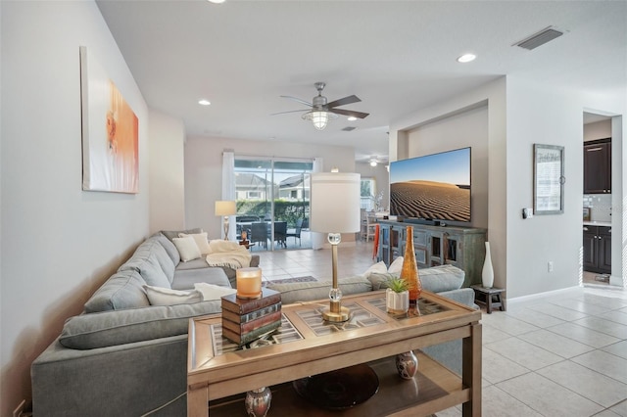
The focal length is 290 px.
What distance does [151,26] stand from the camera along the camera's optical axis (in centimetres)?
241

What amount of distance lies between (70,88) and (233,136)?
5.22 metres

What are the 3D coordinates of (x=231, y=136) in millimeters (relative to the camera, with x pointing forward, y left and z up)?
(6805, 1919, 1689)

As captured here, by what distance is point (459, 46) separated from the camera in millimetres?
2779

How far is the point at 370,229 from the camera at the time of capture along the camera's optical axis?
31.2 ft

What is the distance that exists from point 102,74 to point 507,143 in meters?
4.15

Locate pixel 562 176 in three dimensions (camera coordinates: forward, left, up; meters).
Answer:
(3.87, -3.33, 0.42)

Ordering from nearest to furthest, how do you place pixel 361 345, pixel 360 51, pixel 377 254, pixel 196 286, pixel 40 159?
pixel 361 345
pixel 40 159
pixel 196 286
pixel 360 51
pixel 377 254

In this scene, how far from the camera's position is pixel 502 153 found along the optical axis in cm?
356

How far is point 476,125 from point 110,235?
15.1 ft

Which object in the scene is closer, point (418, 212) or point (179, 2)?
point (179, 2)

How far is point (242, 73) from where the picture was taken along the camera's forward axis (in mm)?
3365

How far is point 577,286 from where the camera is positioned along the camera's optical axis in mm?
4055

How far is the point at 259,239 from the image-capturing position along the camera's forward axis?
731cm

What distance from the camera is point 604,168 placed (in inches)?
194

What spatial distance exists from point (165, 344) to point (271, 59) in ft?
9.14

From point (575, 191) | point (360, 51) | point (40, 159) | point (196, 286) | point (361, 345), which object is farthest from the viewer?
point (575, 191)

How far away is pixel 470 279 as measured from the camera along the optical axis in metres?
3.69

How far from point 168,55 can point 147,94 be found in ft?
4.50

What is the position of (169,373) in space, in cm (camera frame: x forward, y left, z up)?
(122, 61, -70)

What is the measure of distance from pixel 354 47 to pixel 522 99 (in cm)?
235

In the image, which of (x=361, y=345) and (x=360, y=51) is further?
(x=360, y=51)

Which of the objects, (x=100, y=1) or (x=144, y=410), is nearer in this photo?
(x=144, y=410)
